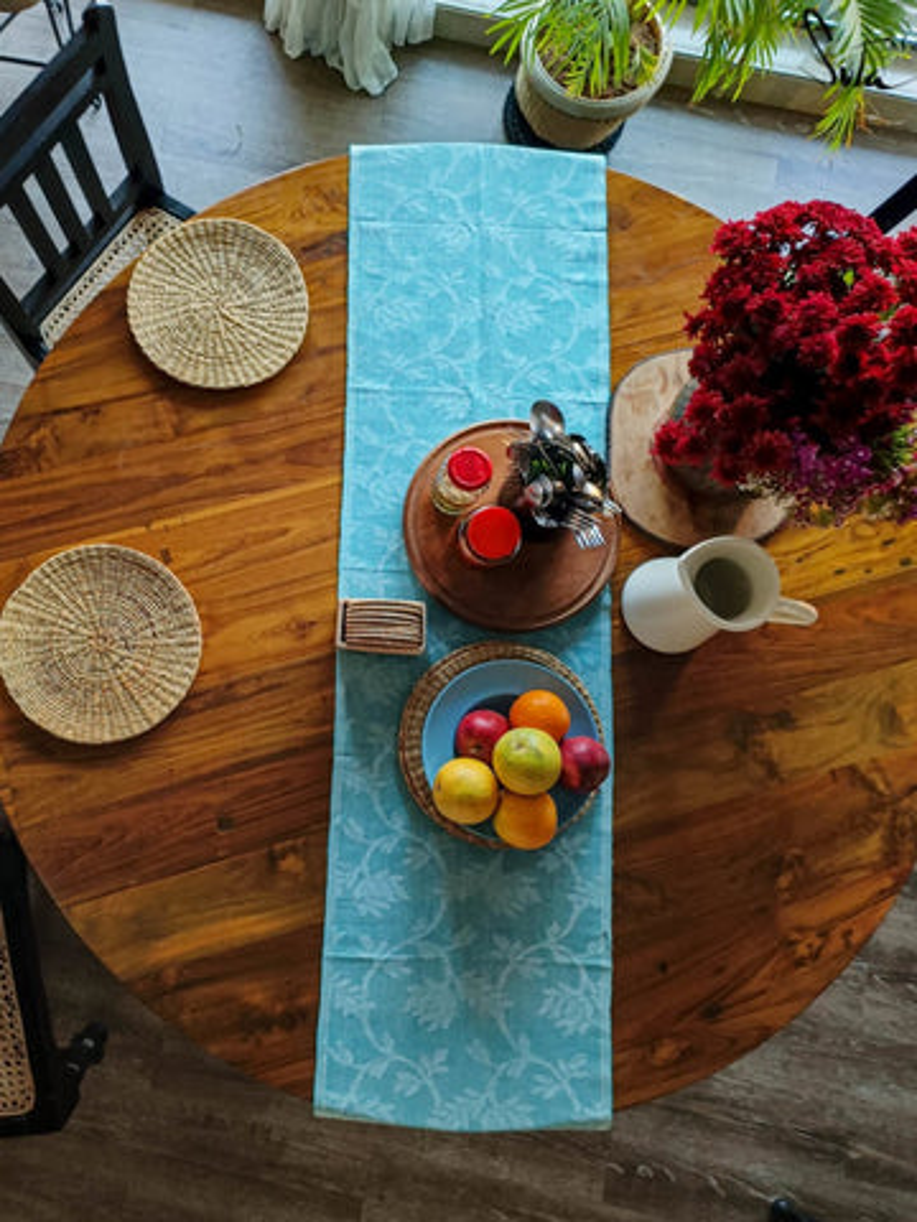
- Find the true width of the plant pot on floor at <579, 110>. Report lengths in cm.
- Around 25.9 cm across.
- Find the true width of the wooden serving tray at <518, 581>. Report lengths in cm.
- Around 26.4 cm across.
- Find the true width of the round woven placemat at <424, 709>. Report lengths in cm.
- Around 25.9 cm across.
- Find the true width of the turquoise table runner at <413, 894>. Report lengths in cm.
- Around 31.7 cm across.
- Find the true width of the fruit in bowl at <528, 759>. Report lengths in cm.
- Around 7.6 cm across.
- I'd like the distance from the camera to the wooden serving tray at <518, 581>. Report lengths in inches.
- I'd say 66.4 in.
